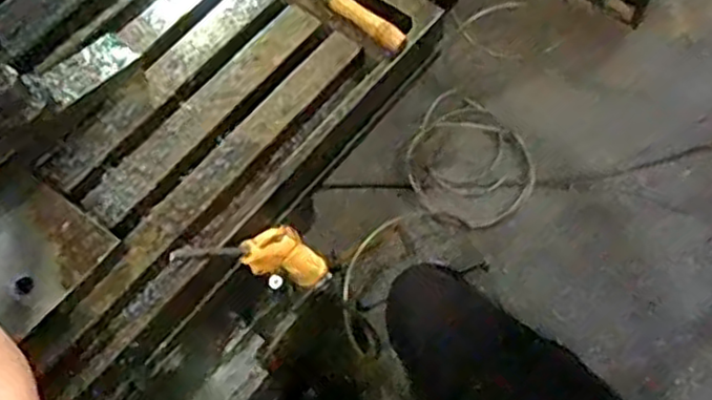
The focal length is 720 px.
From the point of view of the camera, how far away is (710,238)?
148.0cm

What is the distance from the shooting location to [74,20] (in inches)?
24.94

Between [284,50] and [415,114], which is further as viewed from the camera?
[415,114]

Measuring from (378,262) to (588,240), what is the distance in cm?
47.6

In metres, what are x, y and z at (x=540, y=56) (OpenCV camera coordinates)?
(0.453, -0.351, 1.777)

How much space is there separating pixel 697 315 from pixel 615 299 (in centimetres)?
16.8

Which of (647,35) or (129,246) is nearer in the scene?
(129,246)

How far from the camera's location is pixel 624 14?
1.734m

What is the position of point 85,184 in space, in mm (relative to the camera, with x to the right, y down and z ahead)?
(-208, -11, 558)

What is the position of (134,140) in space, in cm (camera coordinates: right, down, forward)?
(-17.8, -4.7, 58.5)

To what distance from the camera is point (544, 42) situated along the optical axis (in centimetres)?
177.0

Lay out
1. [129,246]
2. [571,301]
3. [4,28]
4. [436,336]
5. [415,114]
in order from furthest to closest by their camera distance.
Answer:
1. [415,114]
2. [571,301]
3. [436,336]
4. [4,28]
5. [129,246]

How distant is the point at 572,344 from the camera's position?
4.657 feet

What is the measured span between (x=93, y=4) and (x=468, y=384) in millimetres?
494

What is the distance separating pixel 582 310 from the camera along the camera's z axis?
1.434 metres

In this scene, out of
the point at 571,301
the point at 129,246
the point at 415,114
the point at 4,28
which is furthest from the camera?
the point at 415,114

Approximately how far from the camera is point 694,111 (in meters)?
1.744

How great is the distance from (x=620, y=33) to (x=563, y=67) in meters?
0.153

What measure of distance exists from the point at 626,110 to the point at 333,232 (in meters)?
0.818

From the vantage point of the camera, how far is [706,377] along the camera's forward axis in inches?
53.81

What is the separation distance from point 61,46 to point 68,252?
0.688 ft

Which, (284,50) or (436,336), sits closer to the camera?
(284,50)

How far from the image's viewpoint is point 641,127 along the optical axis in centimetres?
176.6
